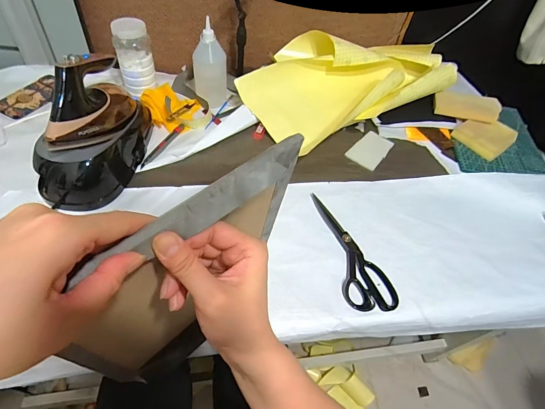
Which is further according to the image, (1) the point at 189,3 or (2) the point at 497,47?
(2) the point at 497,47

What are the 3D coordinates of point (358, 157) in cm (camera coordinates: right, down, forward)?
(19.4, -10.7, 72.9)

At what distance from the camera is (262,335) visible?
242mm

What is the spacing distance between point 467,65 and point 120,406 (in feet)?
4.40

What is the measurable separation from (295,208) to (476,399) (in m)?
1.05

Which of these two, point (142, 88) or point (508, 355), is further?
point (508, 355)

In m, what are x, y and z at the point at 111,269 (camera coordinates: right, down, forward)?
(-0.095, 0.039, 0.184)

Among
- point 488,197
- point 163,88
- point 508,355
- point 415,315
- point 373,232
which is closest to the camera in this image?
point 415,315

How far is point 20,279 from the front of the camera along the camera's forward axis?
138 millimetres

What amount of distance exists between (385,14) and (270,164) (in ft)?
2.60

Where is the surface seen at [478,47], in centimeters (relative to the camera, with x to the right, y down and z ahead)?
(67.0, -51.4, 106.1)

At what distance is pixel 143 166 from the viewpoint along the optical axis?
64.4 centimetres

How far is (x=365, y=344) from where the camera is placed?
1.21 meters

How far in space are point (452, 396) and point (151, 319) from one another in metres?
1.19

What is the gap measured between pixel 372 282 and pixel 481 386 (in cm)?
98.3

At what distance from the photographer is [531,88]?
102.7cm

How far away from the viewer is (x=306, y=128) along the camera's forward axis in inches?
30.62

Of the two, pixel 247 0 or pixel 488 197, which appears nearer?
pixel 488 197

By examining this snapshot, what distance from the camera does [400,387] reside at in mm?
1105

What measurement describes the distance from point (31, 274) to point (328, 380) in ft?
3.62

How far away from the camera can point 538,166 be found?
2.519 ft

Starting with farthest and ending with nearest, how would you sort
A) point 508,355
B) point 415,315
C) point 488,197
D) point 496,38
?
point 508,355, point 496,38, point 488,197, point 415,315

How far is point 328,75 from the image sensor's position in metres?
0.82
